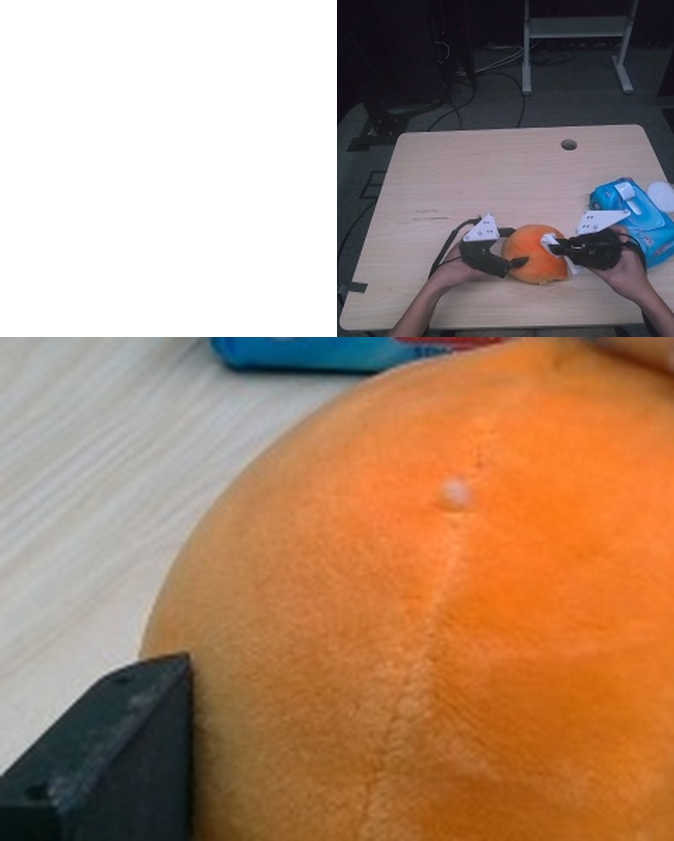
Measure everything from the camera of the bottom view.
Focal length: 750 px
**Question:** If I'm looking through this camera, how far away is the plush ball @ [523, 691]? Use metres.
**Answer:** 0.074 m

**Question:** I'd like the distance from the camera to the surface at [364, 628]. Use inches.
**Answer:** 3.1 in

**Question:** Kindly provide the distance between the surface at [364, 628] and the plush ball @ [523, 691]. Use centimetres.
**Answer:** 1.8 cm

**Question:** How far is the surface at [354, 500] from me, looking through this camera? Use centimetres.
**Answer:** 8.7 cm

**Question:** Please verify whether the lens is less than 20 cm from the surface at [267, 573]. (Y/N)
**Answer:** Y

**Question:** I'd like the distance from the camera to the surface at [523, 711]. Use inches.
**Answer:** 2.9 in

